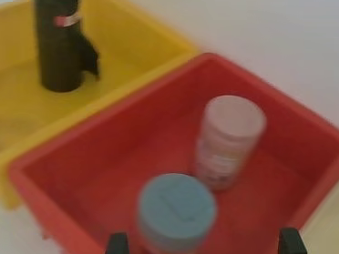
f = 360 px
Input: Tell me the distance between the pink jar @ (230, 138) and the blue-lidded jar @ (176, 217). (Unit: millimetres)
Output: 92
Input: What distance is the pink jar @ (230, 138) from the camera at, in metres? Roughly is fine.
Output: 0.28
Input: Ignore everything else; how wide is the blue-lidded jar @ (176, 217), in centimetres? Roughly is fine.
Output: 5
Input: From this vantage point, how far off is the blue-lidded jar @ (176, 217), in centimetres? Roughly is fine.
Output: 22
